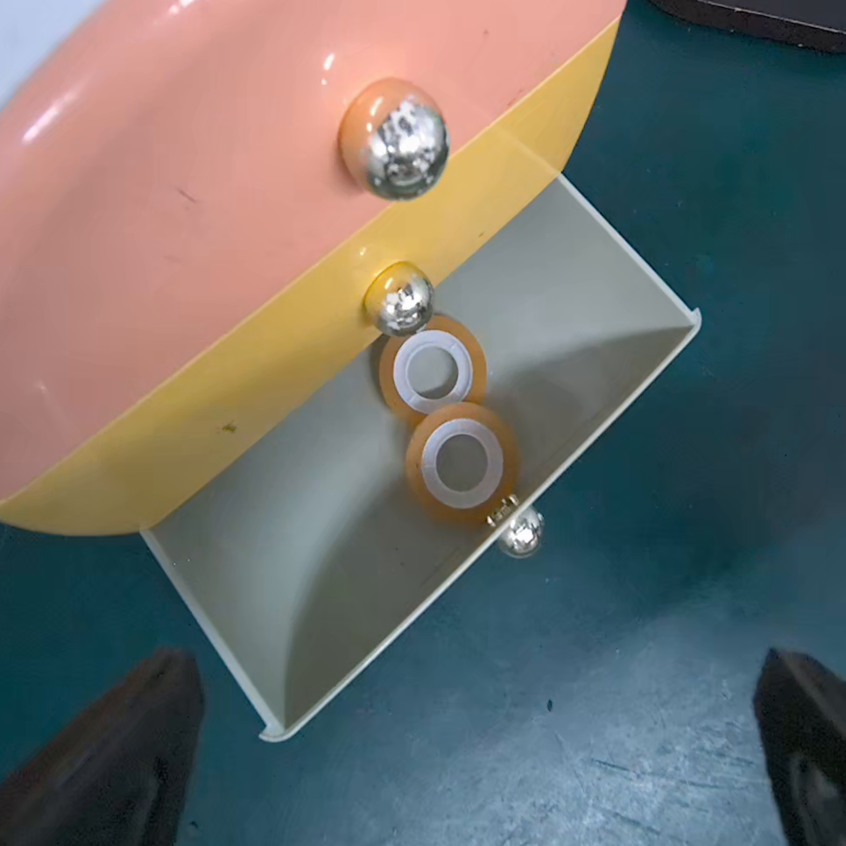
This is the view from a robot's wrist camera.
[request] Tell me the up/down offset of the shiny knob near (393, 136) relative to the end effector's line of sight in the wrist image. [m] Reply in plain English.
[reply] Approximately 0.072 metres up.
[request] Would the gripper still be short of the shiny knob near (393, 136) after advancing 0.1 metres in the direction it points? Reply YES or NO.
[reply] NO
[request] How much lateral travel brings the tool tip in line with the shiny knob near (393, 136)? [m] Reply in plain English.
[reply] From here, 0.017 metres to the left.
